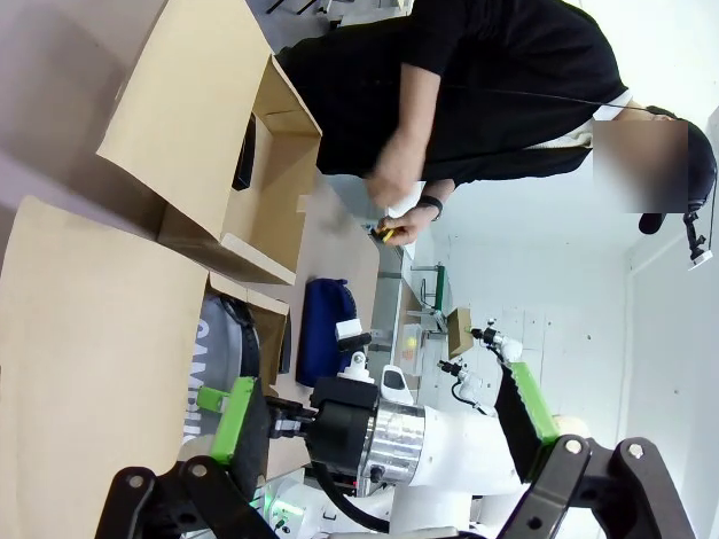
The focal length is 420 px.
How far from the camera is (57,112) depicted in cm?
27.2

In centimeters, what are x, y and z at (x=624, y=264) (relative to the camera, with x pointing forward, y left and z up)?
(360.2, -266.4, 5.9)

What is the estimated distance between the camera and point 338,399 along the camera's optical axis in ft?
1.299

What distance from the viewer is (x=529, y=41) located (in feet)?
2.008

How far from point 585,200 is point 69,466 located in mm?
3522

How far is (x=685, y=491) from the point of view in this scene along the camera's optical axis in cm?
175.6

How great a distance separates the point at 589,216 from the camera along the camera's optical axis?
10.509ft

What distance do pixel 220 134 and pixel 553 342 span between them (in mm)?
3925

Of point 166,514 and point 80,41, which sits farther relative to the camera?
point 80,41

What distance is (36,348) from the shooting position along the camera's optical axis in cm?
20.1

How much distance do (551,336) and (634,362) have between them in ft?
2.869

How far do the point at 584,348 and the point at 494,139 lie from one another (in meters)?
3.498

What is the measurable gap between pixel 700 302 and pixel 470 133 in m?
2.532

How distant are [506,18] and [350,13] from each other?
1849 millimetres

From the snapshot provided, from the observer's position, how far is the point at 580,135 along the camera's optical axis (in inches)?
28.79

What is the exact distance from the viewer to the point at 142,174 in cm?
26.2

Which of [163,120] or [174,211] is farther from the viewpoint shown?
[174,211]

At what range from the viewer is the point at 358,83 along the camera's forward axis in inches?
29.52

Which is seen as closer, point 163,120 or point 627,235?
point 163,120

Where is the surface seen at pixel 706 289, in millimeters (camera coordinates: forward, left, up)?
(2050, -2285, -124)

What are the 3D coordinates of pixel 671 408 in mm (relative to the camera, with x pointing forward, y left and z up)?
(2266, -2239, -994)

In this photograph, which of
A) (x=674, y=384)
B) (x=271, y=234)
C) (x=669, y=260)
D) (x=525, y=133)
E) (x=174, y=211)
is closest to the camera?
(x=174, y=211)

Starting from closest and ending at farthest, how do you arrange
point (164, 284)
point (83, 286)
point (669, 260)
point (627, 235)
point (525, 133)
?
point (83, 286)
point (164, 284)
point (525, 133)
point (669, 260)
point (627, 235)
